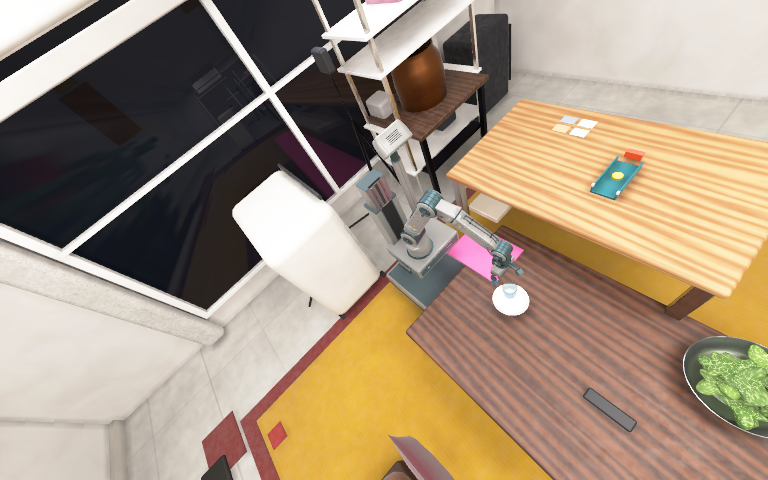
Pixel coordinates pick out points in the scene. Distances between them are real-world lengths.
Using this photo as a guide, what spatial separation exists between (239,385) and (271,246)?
4.875ft

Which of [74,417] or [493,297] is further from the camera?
[74,417]

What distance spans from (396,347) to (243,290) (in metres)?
1.622

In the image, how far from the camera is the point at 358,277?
7.025ft

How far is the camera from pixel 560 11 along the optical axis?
263.9 centimetres

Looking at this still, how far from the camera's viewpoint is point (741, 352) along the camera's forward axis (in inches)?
43.94

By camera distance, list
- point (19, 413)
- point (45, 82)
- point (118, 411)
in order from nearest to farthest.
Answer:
point (45, 82) → point (19, 413) → point (118, 411)

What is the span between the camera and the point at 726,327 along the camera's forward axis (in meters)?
1.495

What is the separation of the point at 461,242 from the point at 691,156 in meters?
1.137

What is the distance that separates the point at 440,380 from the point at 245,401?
1.580 metres

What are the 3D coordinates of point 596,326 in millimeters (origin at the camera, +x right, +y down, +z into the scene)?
(1026, 418, 1356)

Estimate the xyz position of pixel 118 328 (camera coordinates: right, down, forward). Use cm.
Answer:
(-203.9, 68.0, 215.6)

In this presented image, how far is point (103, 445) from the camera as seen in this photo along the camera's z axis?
2322mm

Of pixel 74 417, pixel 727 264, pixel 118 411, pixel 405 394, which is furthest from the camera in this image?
pixel 118 411

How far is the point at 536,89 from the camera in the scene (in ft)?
10.131

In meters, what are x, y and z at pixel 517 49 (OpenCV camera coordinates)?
(1.511, -2.156, 3.177)

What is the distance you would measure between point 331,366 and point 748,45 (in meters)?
3.802

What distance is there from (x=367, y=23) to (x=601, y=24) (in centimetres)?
231.5

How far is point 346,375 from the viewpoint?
2055mm

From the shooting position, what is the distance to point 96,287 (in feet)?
6.055

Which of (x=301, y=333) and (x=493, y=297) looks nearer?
(x=493, y=297)

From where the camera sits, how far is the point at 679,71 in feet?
7.708

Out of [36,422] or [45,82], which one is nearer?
[45,82]
